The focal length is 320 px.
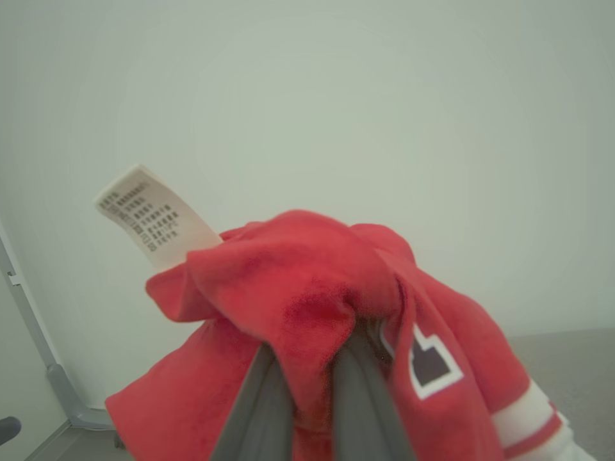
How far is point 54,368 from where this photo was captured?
31.59 inches

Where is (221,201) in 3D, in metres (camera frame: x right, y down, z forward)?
(-0.173, -0.058, 0.640)

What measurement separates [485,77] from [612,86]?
19.0 cm

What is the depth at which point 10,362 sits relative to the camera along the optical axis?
2.354 ft

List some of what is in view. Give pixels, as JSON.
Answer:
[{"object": "white care label", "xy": [148, 215]}]

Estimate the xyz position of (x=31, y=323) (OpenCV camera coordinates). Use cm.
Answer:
(-71.5, 23.8, 78.3)

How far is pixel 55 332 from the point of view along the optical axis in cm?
81.9

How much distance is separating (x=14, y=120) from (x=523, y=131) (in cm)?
98.9

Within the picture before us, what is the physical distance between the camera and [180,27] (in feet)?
1.866

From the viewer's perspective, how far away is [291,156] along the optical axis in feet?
1.944

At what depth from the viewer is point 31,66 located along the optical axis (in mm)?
634

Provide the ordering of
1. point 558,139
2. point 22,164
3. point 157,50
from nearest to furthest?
point 558,139 → point 157,50 → point 22,164

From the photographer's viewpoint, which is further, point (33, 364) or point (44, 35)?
point (33, 364)

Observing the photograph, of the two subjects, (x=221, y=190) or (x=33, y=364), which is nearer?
(x=221, y=190)

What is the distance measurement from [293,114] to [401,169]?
213mm

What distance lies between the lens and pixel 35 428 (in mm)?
741

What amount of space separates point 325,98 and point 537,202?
40.6 centimetres

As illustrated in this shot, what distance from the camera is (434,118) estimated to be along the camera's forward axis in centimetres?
53.2
